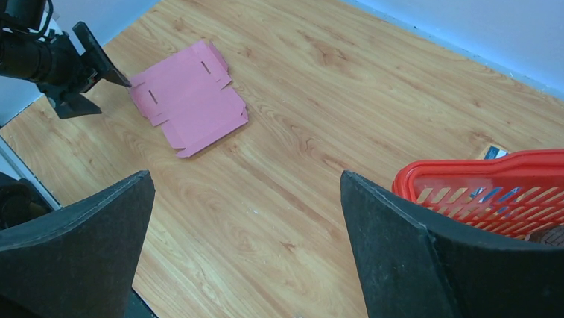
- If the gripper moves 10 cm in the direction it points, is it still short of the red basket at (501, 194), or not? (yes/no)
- no
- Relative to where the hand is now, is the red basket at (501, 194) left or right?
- Pretty sure it's right.
